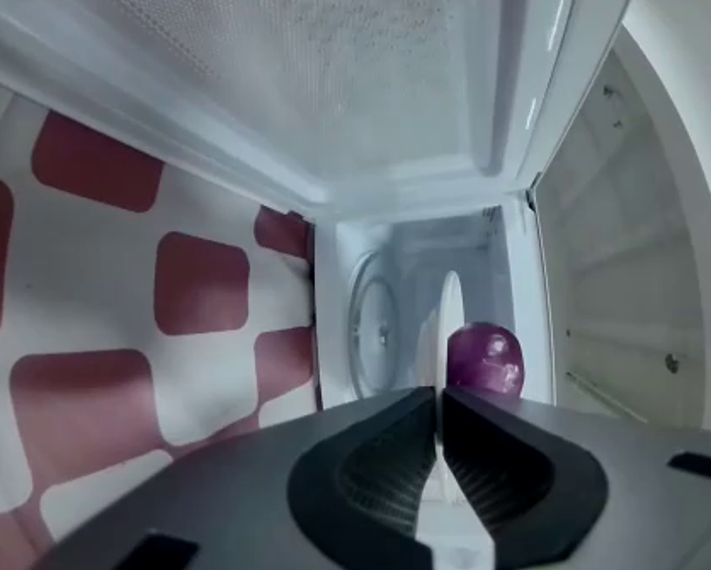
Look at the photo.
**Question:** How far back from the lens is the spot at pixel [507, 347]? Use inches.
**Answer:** 4.1 inches

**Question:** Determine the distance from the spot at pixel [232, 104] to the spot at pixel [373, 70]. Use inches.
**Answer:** 2.8 inches

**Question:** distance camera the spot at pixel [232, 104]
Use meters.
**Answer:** 0.107 meters

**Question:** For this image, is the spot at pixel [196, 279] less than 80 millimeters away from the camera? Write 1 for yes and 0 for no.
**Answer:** 0

